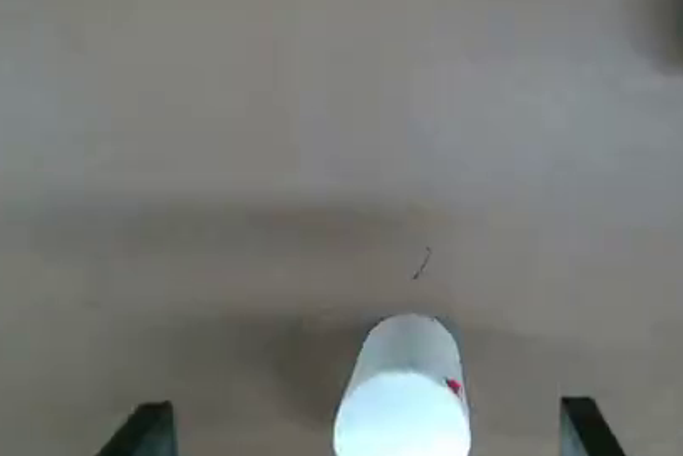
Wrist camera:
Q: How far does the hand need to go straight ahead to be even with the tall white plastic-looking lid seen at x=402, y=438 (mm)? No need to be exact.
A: About 111mm.
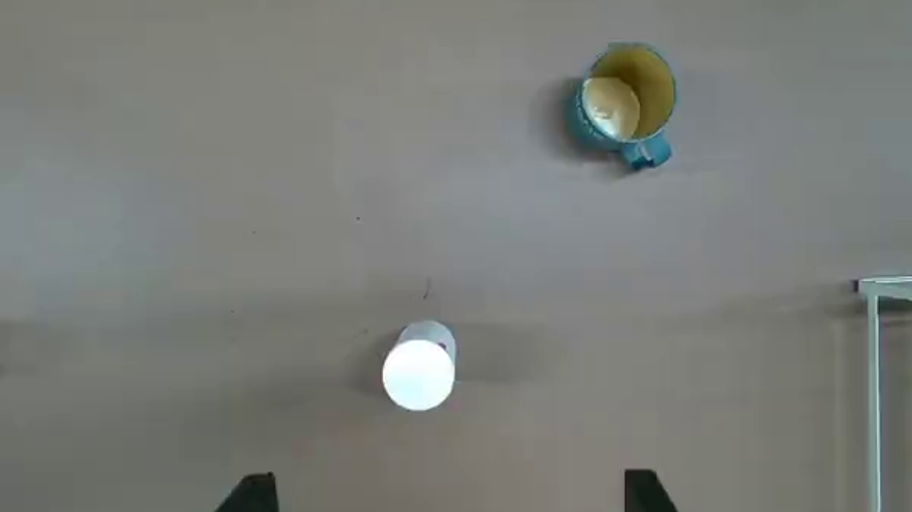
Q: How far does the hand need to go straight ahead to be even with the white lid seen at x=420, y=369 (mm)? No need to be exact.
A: About 311mm.
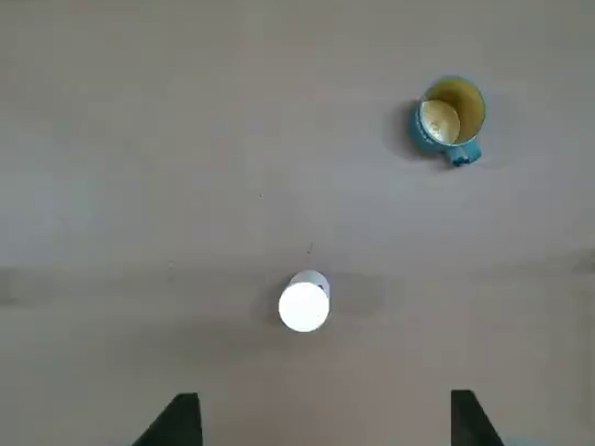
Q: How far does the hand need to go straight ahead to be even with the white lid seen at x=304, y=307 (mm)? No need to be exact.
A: About 331mm.
